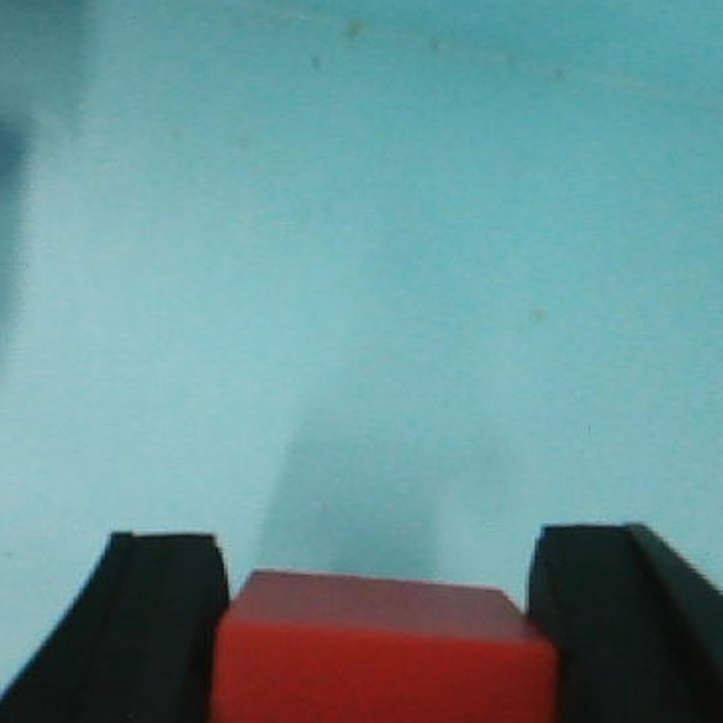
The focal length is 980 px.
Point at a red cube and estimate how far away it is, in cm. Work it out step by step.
Position in the image: (377, 700)
Endpoints: (212, 705), (553, 705)
Size in the image = 553 - 212 = 341 px
Real size ≈ 3.2 cm
Distance = focal length × real size / size in the image = 980 × 3.2 / 341 = 9.2 cm
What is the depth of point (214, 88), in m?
0.168
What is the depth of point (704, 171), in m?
0.168
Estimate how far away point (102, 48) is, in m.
0.168
